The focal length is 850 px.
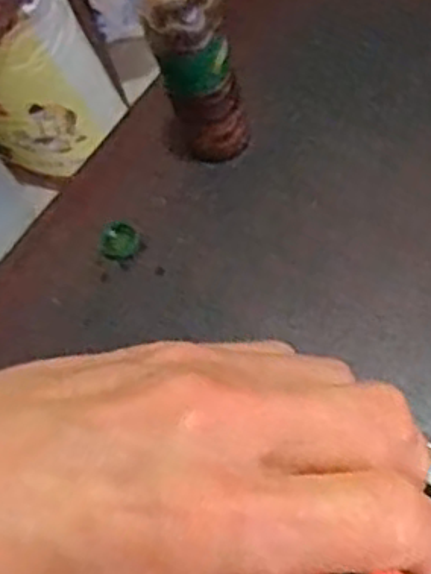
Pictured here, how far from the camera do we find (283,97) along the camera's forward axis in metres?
0.79

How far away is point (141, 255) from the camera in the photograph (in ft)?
2.47

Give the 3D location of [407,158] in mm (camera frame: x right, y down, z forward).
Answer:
(173, -116, 749)

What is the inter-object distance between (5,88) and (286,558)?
4.119 ft

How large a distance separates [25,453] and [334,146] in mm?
597

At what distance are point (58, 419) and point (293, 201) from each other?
0.56 meters

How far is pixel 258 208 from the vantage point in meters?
0.75

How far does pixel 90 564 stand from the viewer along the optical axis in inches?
7.82

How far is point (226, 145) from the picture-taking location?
0.74 meters

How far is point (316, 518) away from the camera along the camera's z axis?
0.20m

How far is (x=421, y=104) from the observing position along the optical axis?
77.4 cm

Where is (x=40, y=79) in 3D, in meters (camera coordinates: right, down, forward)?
(-0.271, -0.326, 1.366)

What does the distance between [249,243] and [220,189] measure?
0.06 meters

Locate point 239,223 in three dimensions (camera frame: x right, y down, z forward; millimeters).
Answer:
(22, -56, 753)

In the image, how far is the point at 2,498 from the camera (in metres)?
0.21

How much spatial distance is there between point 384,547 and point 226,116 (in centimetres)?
56.6

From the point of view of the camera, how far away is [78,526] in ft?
0.66

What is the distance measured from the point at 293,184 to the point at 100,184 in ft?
0.56
